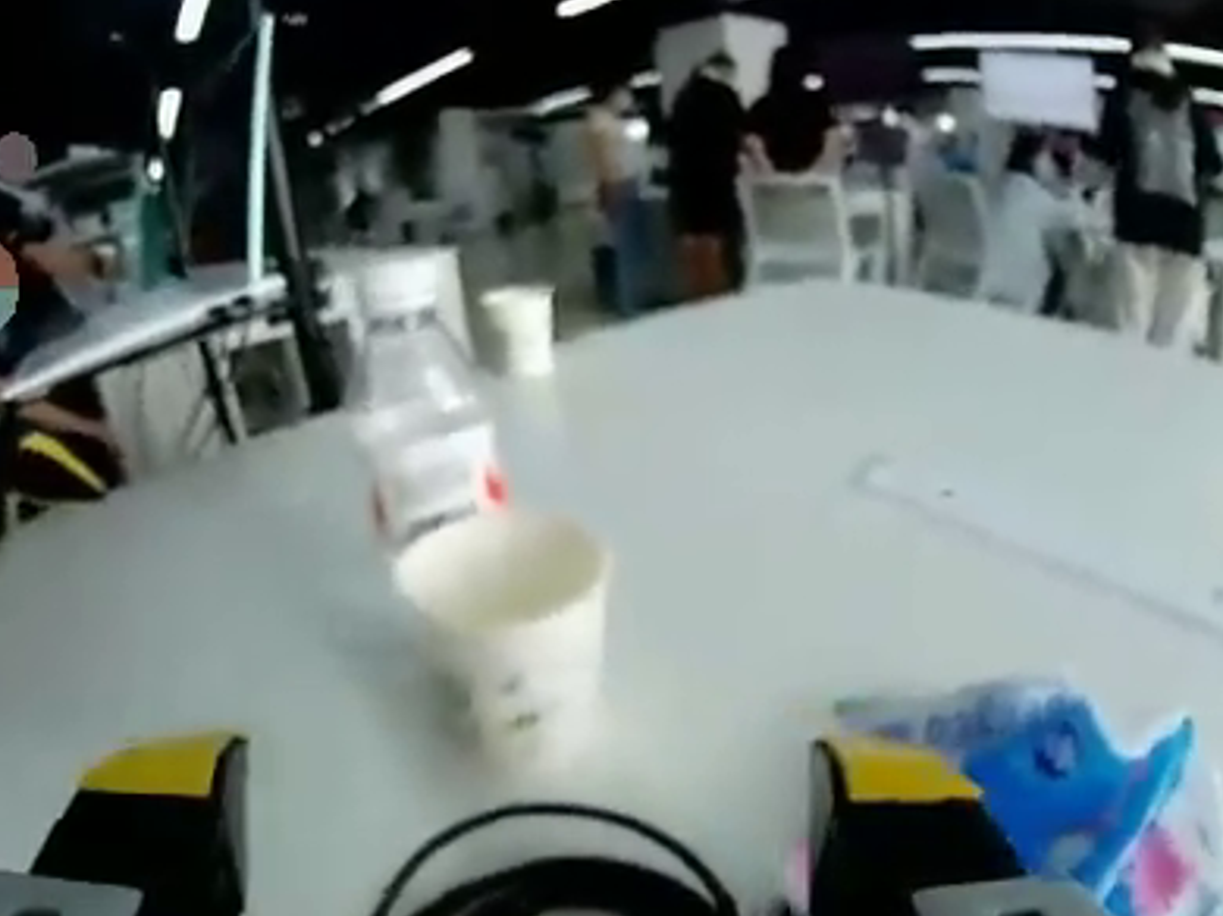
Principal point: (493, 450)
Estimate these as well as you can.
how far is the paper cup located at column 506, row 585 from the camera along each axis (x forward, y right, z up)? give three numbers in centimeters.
(24.6, -0.6, -4.8)
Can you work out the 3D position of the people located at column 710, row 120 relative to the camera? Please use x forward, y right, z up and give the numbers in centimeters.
(298.9, 95.4, 171.3)
